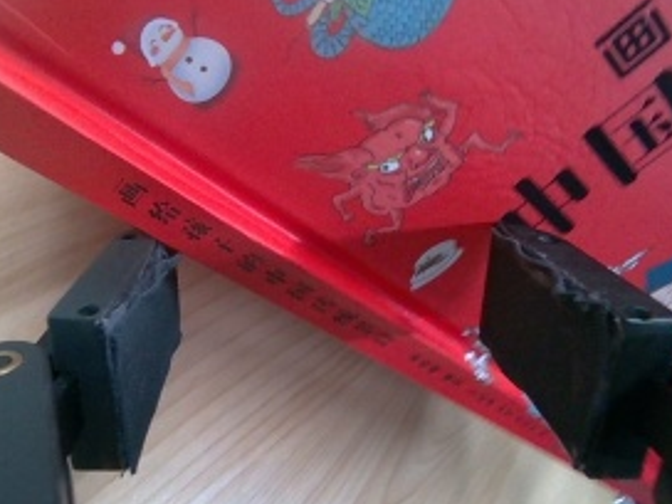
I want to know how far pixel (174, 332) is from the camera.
97 mm
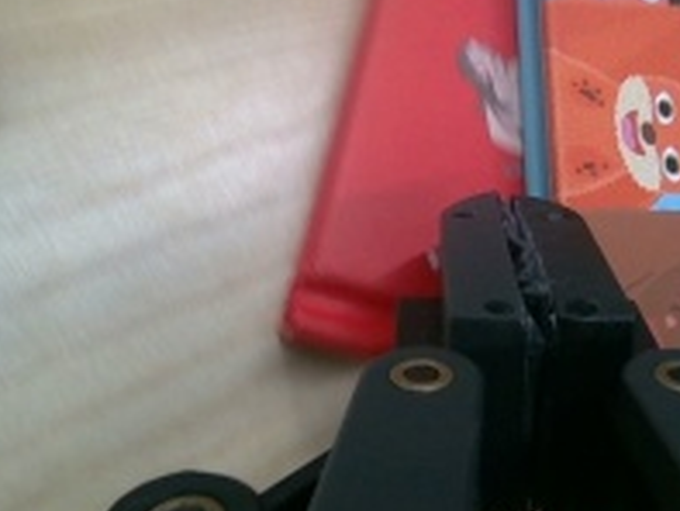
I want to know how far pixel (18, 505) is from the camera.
97 mm
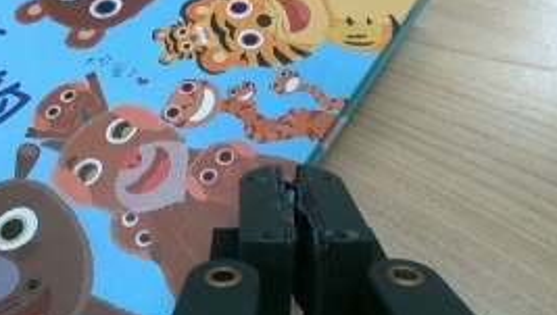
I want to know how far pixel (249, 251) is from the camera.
73 mm
